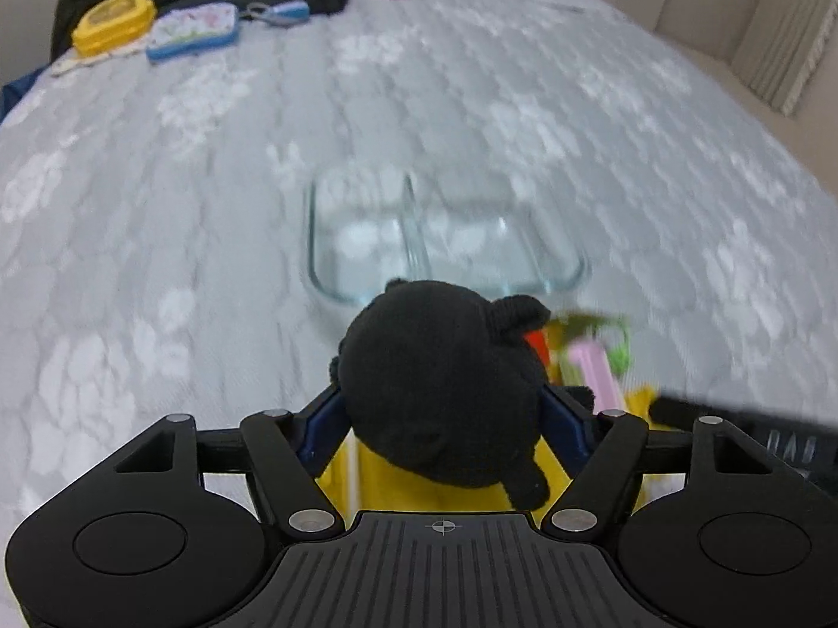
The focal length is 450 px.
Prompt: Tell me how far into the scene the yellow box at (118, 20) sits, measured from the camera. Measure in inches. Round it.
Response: 20

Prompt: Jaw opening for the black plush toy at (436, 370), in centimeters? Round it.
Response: 6

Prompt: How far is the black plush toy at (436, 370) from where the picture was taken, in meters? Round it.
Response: 0.12

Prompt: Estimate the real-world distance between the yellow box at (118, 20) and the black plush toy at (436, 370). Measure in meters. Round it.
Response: 0.83

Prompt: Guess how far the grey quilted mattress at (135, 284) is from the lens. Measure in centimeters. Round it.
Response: 29

